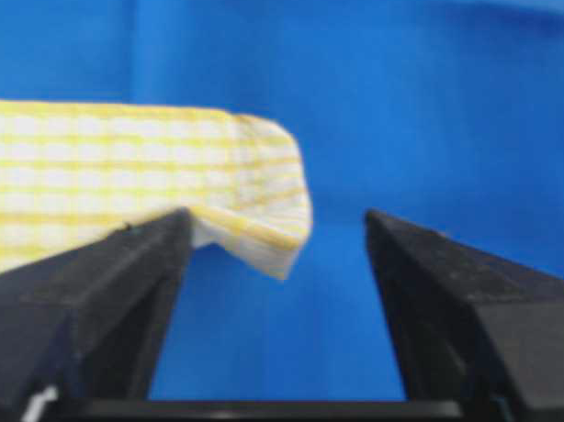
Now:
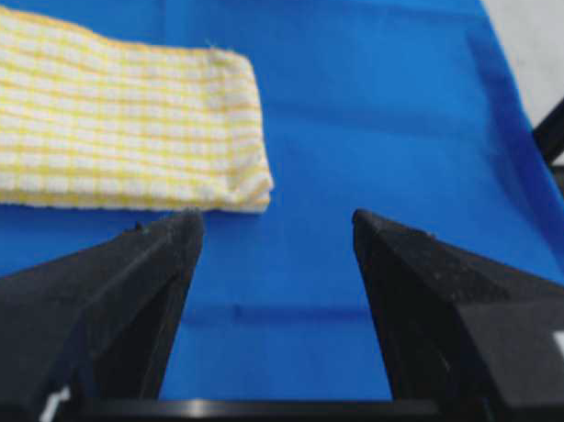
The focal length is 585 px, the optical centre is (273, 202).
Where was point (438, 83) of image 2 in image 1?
[557, 143]
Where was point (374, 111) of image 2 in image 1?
[457, 205]
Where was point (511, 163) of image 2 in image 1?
out of view
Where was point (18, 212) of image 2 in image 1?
out of view
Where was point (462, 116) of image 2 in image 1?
out of view
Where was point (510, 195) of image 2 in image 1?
out of view
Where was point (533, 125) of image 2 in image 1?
out of view
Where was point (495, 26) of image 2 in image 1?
out of view
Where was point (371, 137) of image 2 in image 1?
hidden
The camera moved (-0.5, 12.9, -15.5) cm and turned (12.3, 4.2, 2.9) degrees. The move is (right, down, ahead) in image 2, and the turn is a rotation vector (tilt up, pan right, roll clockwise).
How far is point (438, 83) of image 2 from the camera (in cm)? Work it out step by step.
In image 1: (557, 143)
Lens distortion: small
With the camera's turn undone = (557, 143) rotated by (-12.3, -4.2, -2.9) degrees = (505, 256)
Shift in y = 256 - 83 = 173 px
Pixels from centre = 256 - 202 = 54 px
Depth = (focal length * move down - pixels from centre * move ahead) / shift = (585 * 12.9 - 54 * (-15.5)) / 173 = (7546.5 - (-837)) / 173 = 8383.5 / 173 = 48.5 cm
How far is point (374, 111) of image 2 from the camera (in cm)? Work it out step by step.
In image 1: (457, 205)
Lens distortion: small
With the camera's turn undone = (457, 205) rotated by (-12.3, -4.2, -2.9) degrees = (417, 323)
Shift in y = 323 - 111 = 212 px
Pixels from centre = 323 - 202 = 121 px
Depth = (focal length * move down - pixels from centre * move ahead) / shift = (585 * 12.9 - 121 * (-15.5)) / 212 = (7546.5 - (-1875.5)) / 212 = 9422 / 212 = 44.4 cm
